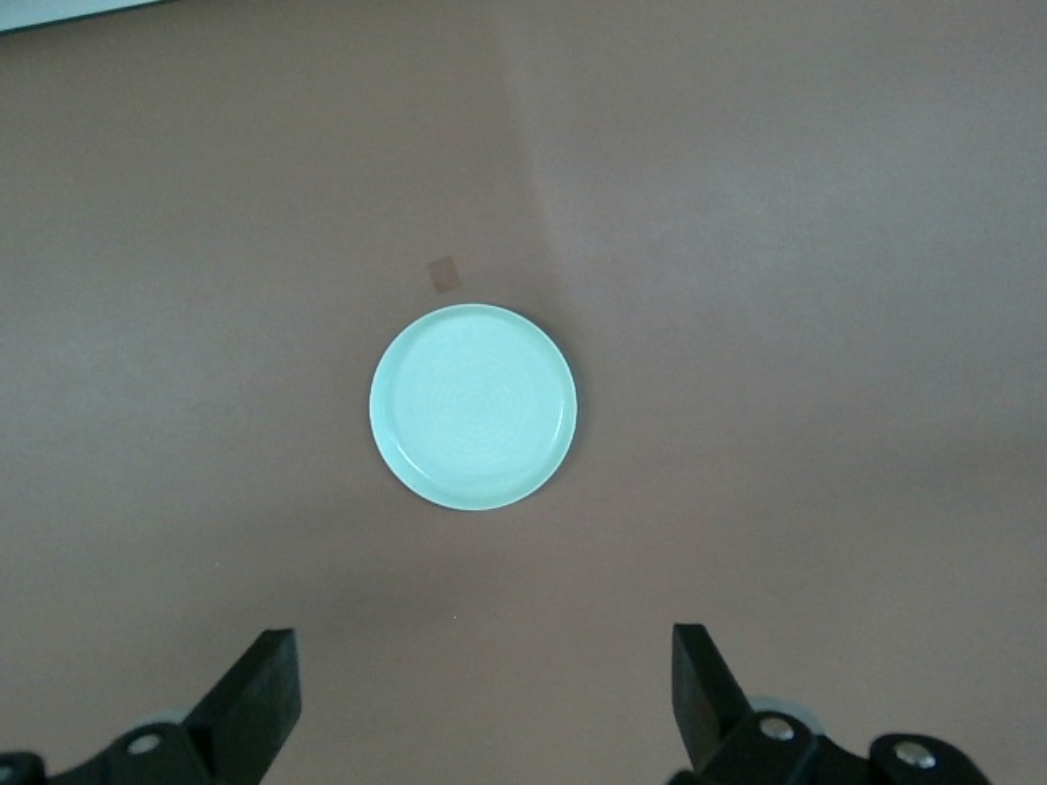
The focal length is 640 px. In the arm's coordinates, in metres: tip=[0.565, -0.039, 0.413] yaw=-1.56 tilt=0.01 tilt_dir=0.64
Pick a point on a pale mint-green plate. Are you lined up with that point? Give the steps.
Pale mint-green plate: at (475, 401)
Going straight down, the gripper lands at: (520, 430)
Gap right in the image ≈ -0.041 m
Gap up in the image ≈ 0.027 m
Image right, in the arm's axes = (cos(yaw), sin(yaw)) = (cos(-1.56), sin(-1.56)) = (0.011, -1.000)
Image up, in the arm's axes = (-sin(yaw), cos(yaw)) = (1.000, 0.011)
Move = gap right × image right + gap up × image up = -0.041 × (0.011, -1.000) + 0.027 × (1.000, 0.011) = (0.027, 0.041) m
New position = tip + move = (0.565, -0.039) + (0.027, 0.041) = (0.592, 0.002) m
Length of the move = √(0.027² + 0.041²) = 0.049 m
Lined up (within 0.02 m)? 0.049 ≥ 0.02, so no
